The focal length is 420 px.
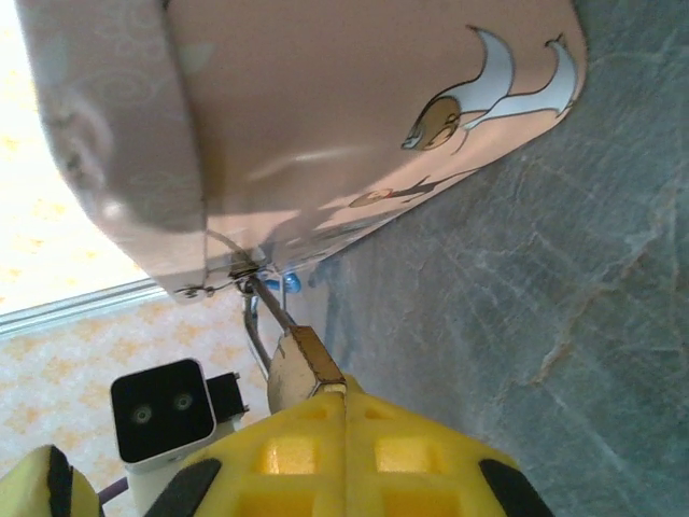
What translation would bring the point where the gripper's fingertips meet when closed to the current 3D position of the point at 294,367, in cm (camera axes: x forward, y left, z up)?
(2.7, 1.6, 0.3)

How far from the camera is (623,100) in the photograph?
7.2 cm

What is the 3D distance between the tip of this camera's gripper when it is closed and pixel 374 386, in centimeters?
16.3

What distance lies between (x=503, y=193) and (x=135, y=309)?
0.95m

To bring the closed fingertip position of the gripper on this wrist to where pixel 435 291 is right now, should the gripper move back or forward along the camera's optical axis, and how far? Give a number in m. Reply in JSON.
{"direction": "forward", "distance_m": 0.059}

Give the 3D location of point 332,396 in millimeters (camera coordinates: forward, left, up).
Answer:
(86, 3, -29)

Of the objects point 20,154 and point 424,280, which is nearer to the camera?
point 424,280

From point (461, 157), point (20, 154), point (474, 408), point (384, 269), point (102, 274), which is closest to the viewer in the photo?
point (461, 157)

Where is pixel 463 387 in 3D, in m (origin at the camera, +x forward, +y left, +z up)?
(0.150, -0.041, -0.047)

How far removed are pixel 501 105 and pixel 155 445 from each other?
7.71 inches

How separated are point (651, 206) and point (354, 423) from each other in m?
0.06

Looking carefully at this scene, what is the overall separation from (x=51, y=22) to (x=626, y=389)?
0.11m

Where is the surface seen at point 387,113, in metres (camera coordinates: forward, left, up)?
(0.061, -0.006, 0.021)

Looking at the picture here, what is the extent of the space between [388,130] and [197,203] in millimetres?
30

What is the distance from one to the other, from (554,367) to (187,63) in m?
0.10

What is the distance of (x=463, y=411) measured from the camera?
0.15 meters

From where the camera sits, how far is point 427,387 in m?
0.18

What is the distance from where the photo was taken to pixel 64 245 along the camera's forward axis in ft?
2.40

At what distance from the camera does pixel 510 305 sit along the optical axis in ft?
0.38

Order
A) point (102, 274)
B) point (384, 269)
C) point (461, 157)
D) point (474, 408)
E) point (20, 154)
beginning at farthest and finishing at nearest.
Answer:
point (102, 274) > point (20, 154) > point (384, 269) > point (474, 408) > point (461, 157)

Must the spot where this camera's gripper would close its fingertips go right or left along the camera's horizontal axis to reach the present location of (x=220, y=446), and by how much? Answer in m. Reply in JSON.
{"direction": "left", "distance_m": 0.021}

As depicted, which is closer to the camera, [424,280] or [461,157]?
[461,157]

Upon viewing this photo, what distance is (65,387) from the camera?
31.72 inches

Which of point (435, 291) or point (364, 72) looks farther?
point (435, 291)

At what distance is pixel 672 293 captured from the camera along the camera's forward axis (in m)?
0.07

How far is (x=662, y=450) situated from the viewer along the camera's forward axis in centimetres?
8.2

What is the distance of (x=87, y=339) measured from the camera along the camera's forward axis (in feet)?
2.81
